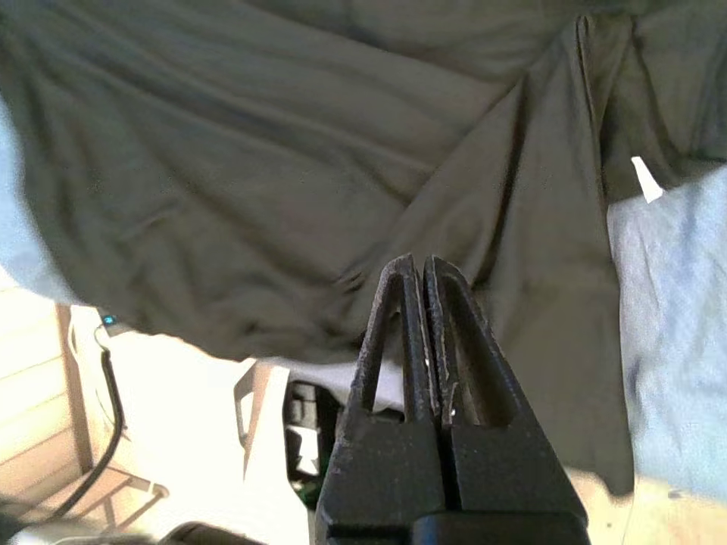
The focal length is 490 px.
depth of the spot at x=252, y=338 ... 18 inches
larger camera distance the spot at x=123, y=88 or the small white tag at x=645, y=181 ... The spot at x=123, y=88
farther object (the spot at x=652, y=185 | the spot at x=103, y=410) ... The spot at x=103, y=410
the spot at x=182, y=468 observed depth ... 59 inches
